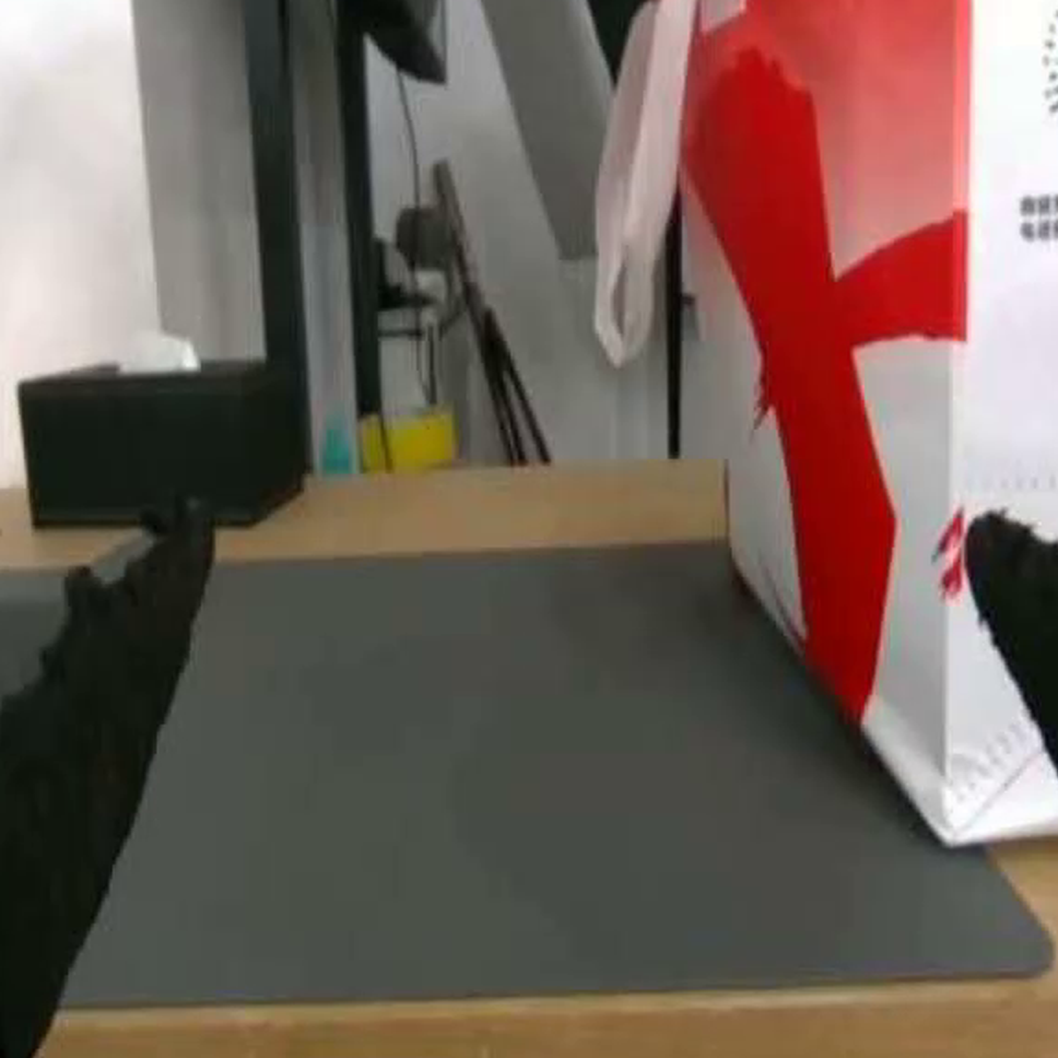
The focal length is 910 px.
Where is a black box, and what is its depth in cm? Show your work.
Location: (120, 446)
Edges: (25, 446), (303, 443)
Size in pixels = √((303 − 25)² + (446 − 443)²) = 278 px
True size ≈ 22.2 cm
Depth = focal length × true size ÷ size in pixels = 910 × 22.2 ÷ 278 = 72.7 cm
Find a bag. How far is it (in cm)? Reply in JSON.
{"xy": [963, 105], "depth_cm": 28.0}
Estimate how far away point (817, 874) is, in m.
0.300
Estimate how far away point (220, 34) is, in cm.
100.4
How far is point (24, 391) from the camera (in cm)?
72.0
